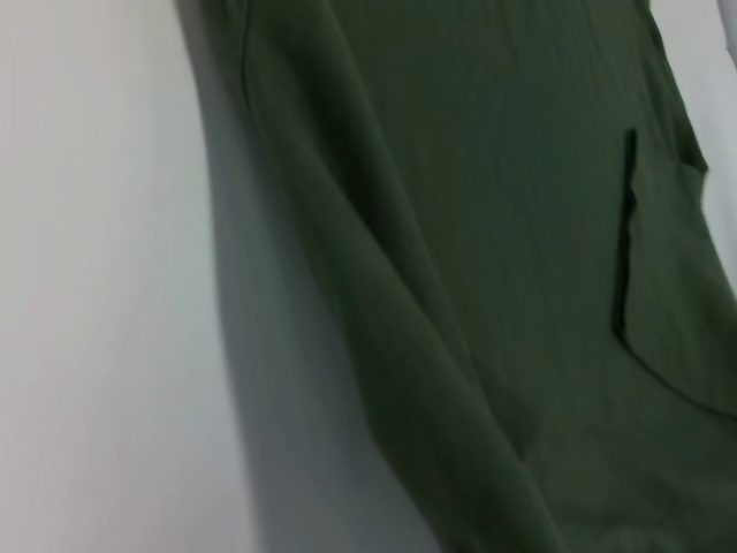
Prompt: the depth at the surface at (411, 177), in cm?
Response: 33.1

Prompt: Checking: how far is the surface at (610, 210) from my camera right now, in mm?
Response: 465

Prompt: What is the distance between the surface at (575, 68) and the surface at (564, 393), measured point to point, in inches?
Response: 8.8

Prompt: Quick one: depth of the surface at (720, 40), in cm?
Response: 82.0

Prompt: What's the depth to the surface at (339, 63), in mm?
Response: 282

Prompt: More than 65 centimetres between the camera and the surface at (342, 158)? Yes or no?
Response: no

